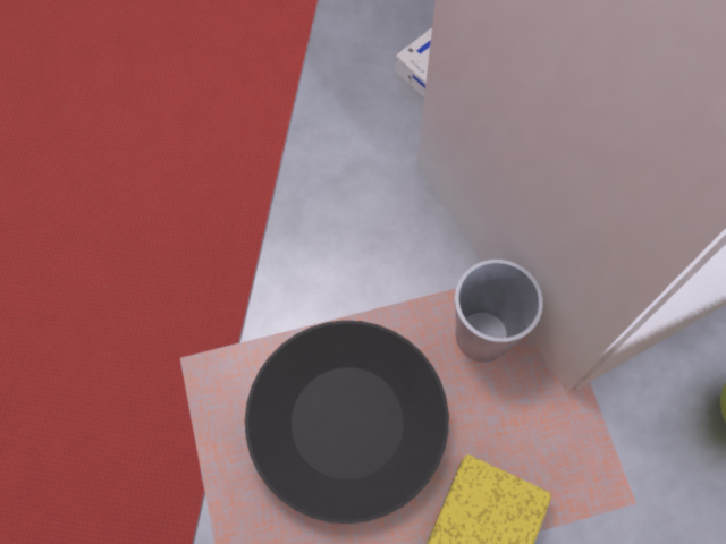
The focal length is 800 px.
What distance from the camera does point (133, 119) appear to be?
66.60 inches

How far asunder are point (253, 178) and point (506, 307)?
1049mm

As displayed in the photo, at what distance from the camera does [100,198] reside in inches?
63.84

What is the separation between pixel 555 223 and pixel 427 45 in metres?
0.31

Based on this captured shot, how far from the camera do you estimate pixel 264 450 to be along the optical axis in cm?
64.1

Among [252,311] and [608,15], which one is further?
[252,311]

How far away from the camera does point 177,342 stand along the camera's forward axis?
1.51 meters

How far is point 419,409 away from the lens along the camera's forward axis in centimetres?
66.0

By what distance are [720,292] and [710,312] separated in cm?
10.9

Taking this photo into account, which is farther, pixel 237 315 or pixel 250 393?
pixel 237 315

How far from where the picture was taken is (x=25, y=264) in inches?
61.73

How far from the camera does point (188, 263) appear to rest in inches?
61.69

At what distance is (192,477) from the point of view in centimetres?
141.3

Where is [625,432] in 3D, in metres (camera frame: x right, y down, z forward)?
(0.219, 0.134, 0.663)

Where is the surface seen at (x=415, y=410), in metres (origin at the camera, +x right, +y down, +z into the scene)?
(0.044, 0.116, 0.661)

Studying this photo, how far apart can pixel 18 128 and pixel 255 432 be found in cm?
129.8

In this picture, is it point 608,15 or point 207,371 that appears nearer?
point 608,15
